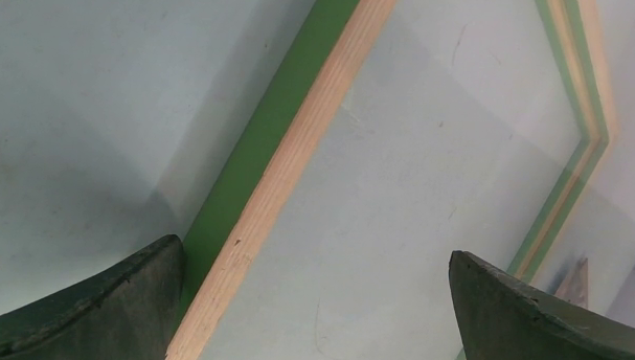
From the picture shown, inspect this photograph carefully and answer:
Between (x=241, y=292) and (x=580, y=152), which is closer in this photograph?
(x=241, y=292)

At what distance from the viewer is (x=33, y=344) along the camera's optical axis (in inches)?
2.83

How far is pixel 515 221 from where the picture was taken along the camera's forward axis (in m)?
0.359

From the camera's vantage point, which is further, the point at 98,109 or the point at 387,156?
the point at 387,156

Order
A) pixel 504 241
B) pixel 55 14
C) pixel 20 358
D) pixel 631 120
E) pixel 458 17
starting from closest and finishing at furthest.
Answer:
1. pixel 20 358
2. pixel 55 14
3. pixel 458 17
4. pixel 504 241
5. pixel 631 120

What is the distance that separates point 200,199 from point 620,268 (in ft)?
2.874

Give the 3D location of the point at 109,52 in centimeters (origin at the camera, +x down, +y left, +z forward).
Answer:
(-3.4, 5.5, 12.1)

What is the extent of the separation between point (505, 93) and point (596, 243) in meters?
0.423

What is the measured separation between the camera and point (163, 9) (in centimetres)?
12.7

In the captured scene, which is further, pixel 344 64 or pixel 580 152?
pixel 580 152

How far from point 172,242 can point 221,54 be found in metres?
0.061

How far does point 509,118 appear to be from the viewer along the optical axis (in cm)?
28.8

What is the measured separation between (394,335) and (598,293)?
631mm

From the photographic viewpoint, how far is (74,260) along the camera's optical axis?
0.133 metres

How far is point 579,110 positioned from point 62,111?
14.33 inches

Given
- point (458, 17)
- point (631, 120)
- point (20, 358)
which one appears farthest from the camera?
point (631, 120)

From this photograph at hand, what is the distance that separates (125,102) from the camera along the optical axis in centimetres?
12.8

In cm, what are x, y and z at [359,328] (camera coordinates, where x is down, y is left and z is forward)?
(8.7, -2.5, 25.9)

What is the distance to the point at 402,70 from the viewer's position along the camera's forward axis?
0.202 meters

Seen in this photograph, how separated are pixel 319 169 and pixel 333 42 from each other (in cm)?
5.8

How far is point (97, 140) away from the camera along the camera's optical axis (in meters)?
0.127

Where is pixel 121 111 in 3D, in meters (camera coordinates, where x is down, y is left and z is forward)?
(-0.019, 0.055, 0.128)

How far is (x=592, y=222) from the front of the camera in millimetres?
524
